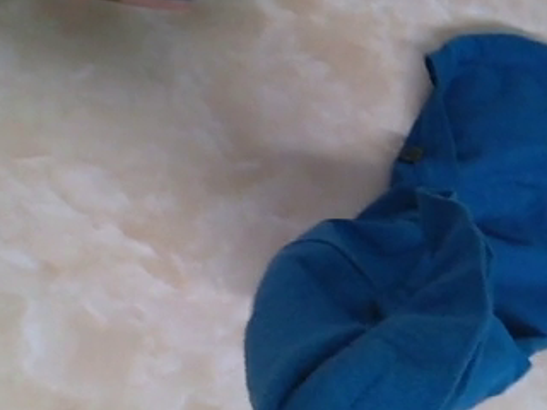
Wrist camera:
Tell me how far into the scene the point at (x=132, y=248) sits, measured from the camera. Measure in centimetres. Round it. It's roughly 39 centimetres from the lens.
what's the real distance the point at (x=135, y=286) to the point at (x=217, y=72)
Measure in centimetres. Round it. ~15 centimetres
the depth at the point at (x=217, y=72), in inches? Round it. Approximately 17 inches.
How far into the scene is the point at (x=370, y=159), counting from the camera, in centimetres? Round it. Estimated at 45 centimetres.
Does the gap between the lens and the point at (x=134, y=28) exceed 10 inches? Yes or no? yes
